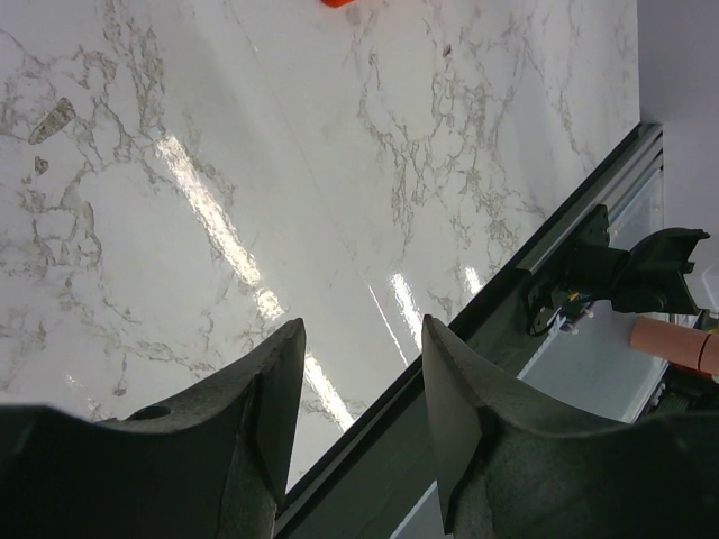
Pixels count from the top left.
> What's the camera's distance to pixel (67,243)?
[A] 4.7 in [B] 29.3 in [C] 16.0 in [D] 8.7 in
D
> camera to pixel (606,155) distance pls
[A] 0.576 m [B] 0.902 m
A
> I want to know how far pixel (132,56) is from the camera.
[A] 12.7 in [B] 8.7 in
B
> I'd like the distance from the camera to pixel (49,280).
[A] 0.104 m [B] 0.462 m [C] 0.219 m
C
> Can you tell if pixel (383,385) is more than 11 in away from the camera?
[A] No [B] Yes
B
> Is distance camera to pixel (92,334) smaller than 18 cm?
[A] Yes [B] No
B
